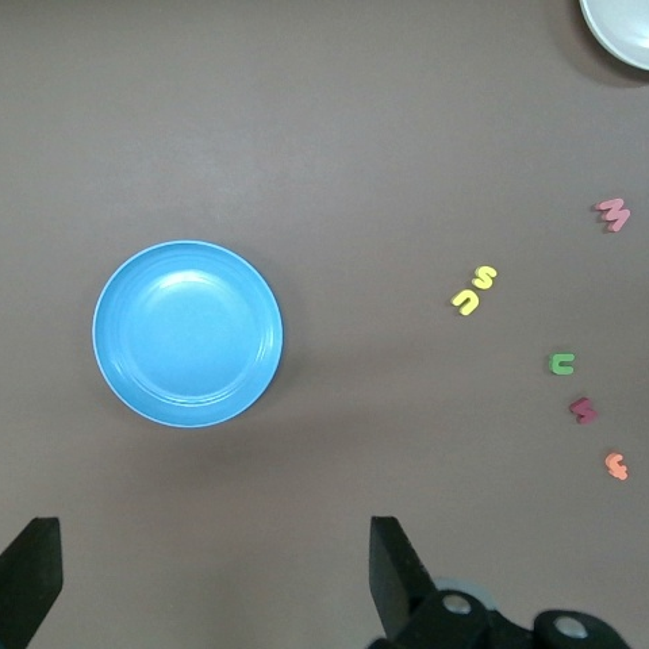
Is the blue plate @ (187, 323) beyond where the jaws end up after a 20 centimetres advance along their pointing direction?
Yes.
The gripper needs to line up with the blue plate; what side-to-side move does that take (centimeters)?
About 5.8 centimetres to the left, I think.
wrist camera vertical offset from the gripper axis to the blue plate
(Unit: centimeters)
Approximately 3.4 centimetres up.
